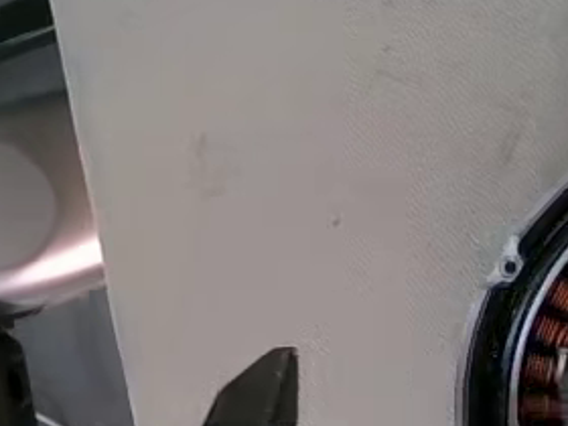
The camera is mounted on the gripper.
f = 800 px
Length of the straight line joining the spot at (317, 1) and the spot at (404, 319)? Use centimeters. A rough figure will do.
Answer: 7 cm
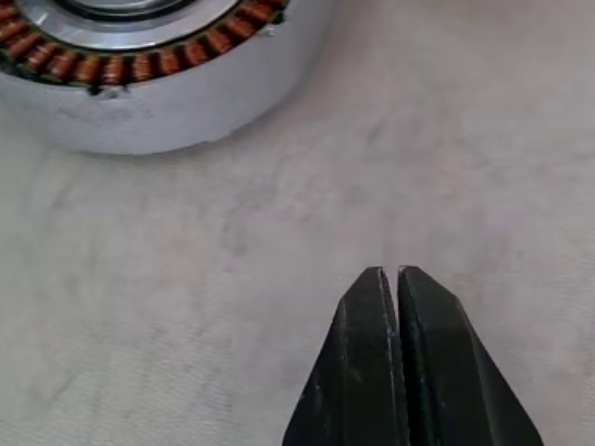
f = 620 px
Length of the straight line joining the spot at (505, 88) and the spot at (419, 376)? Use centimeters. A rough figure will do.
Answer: 10 cm
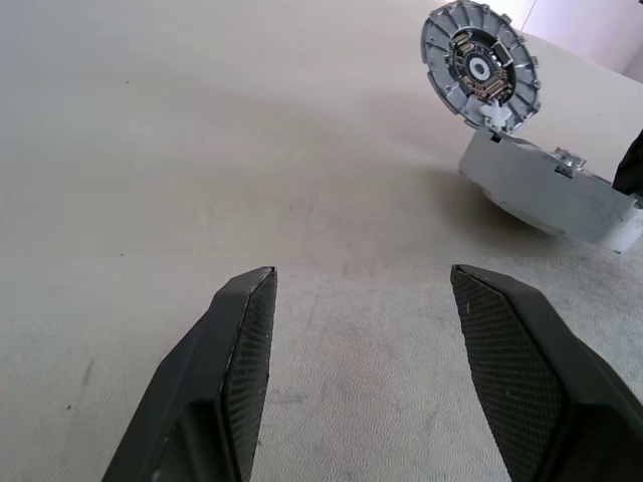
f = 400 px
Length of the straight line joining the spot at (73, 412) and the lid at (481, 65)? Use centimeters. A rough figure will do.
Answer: 26 cm
